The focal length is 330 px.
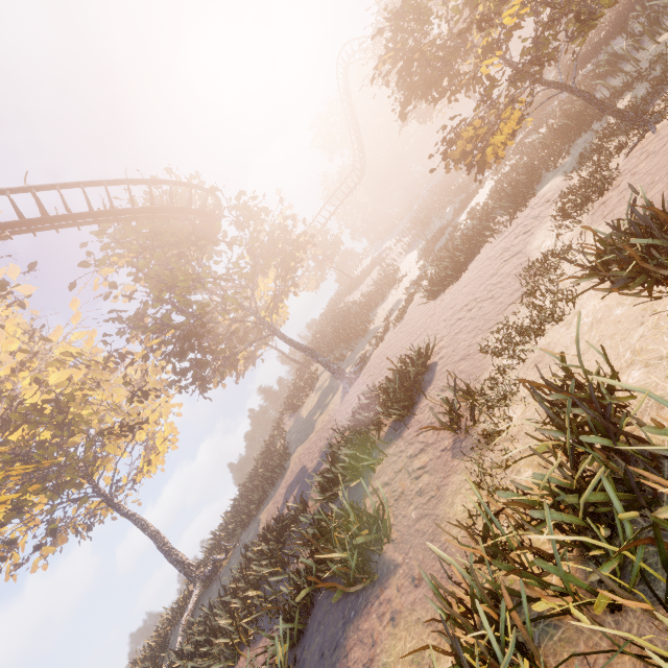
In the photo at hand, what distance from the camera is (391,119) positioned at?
6150cm

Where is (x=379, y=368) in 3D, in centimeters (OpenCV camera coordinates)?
(247, 190, 1814)

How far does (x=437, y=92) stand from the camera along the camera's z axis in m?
10.6

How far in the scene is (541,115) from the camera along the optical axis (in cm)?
2302

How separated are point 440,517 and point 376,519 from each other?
4.60 feet

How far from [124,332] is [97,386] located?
3981 millimetres

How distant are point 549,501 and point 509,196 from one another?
15075 millimetres

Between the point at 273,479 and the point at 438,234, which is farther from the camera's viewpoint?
the point at 438,234

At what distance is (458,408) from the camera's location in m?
8.22

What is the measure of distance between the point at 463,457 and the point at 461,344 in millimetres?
4548

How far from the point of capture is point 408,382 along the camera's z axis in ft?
35.9

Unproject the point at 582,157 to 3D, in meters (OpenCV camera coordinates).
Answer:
(8.91, -6.34, 11.96)

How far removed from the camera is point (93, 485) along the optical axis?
19781mm

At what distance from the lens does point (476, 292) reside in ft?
41.1

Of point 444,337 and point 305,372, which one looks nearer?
point 444,337

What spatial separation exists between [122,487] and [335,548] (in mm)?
26415

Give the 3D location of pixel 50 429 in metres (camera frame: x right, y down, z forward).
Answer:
(-15.87, 5.35, 18.70)

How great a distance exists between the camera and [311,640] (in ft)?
23.3

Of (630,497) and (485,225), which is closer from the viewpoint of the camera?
(630,497)

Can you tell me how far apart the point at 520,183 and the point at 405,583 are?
1739 cm

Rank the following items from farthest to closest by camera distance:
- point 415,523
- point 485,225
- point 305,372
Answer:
point 305,372
point 485,225
point 415,523

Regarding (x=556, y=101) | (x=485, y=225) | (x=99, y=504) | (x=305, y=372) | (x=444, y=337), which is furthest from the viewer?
(x=305, y=372)

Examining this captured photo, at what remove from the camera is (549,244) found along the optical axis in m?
10.4
